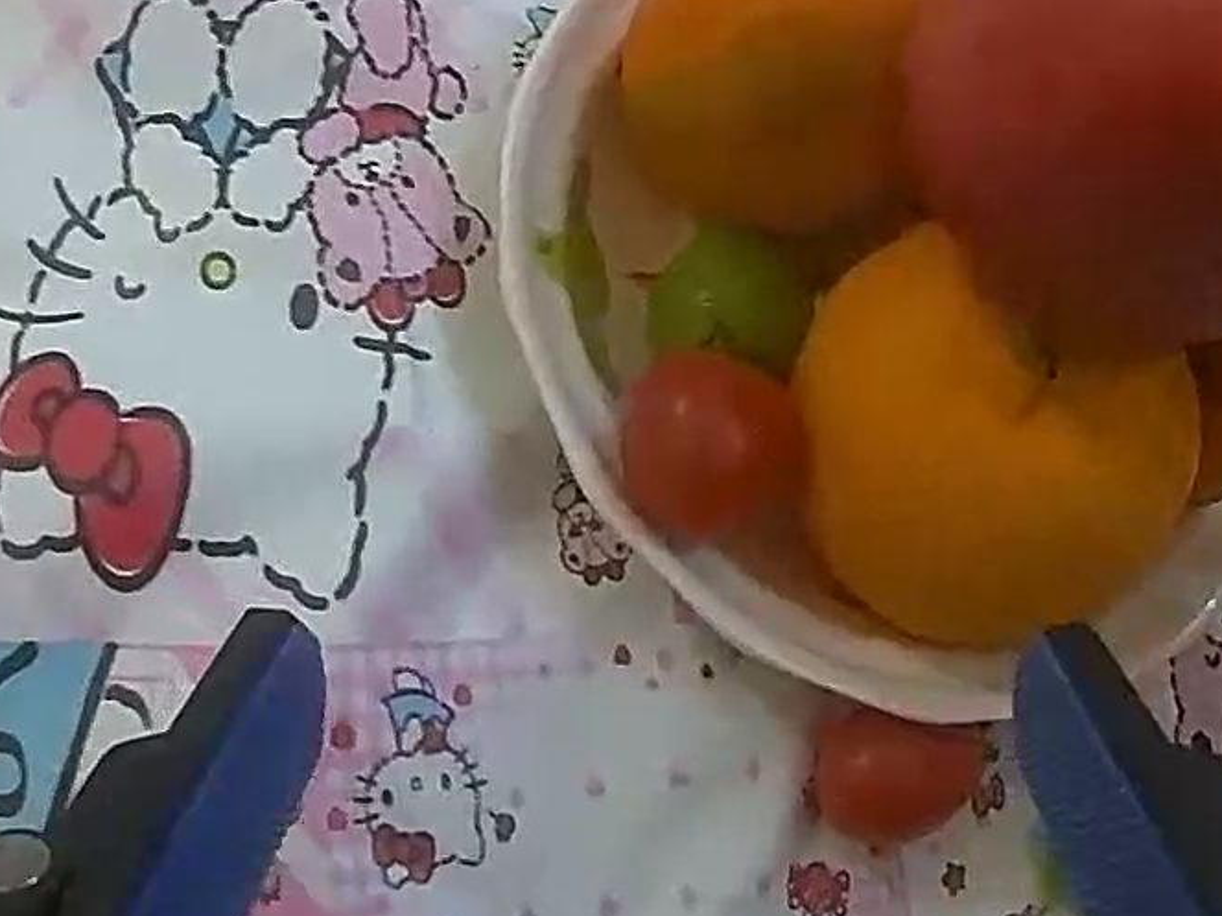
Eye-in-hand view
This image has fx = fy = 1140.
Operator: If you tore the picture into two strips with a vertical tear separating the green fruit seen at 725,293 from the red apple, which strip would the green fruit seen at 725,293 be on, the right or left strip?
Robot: left
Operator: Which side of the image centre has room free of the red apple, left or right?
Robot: left
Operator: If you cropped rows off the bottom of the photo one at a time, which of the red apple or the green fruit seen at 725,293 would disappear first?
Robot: the green fruit
